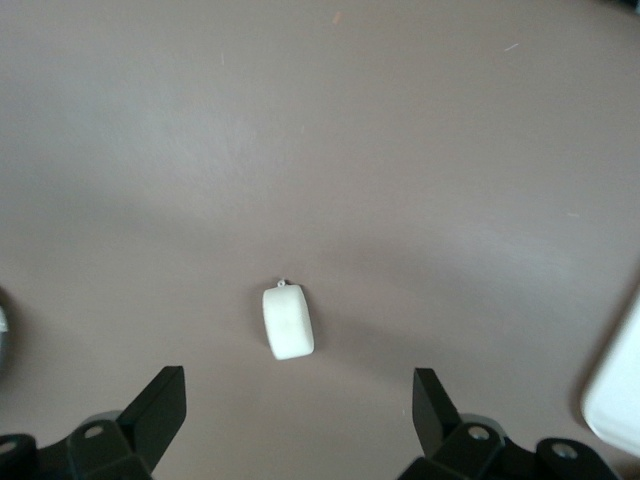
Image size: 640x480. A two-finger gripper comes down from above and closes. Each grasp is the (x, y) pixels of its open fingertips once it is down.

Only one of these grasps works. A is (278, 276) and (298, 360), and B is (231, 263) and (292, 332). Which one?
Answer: A

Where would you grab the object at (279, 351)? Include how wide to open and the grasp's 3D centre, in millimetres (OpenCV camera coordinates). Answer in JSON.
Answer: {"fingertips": [[257, 324], [321, 313]], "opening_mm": 60, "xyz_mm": [-31, 68, 356]}

